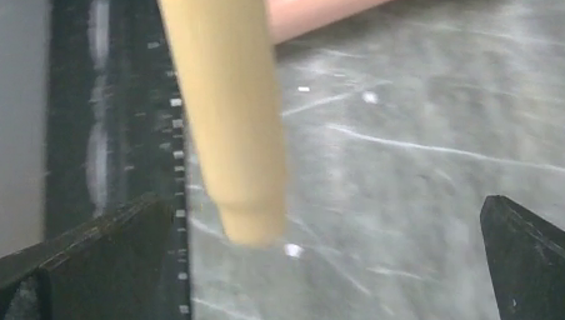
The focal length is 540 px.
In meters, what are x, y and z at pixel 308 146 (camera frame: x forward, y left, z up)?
(0.349, -0.017, 0.009)

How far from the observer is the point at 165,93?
0.401m

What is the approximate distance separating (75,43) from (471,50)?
11.95 inches

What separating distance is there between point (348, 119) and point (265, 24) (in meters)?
0.181

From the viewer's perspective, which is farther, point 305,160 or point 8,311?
point 305,160

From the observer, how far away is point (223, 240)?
0.360 m

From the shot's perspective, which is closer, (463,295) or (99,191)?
(463,295)

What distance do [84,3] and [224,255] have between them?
0.787ft

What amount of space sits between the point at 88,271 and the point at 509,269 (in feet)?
0.296

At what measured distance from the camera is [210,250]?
0.362 meters

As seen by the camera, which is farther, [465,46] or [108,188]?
[108,188]

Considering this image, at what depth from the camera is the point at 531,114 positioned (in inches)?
11.70

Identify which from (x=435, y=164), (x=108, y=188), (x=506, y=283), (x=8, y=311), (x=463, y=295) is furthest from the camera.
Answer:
(x=108, y=188)

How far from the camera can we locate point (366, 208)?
1.069 ft

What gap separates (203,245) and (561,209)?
0.222 meters

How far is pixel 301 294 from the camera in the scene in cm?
33.1

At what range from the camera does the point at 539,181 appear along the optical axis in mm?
289

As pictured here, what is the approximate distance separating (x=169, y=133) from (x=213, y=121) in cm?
22.5

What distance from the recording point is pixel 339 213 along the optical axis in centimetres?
33.2

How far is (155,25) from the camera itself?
1.371 feet

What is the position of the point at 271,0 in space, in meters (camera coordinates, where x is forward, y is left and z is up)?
(0.347, 0.006, 0.102)

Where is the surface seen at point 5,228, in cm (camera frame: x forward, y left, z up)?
(43.1, 20.6, -5.0)

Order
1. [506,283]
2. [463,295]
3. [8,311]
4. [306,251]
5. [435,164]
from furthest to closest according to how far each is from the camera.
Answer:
[306,251] → [435,164] → [463,295] → [506,283] → [8,311]
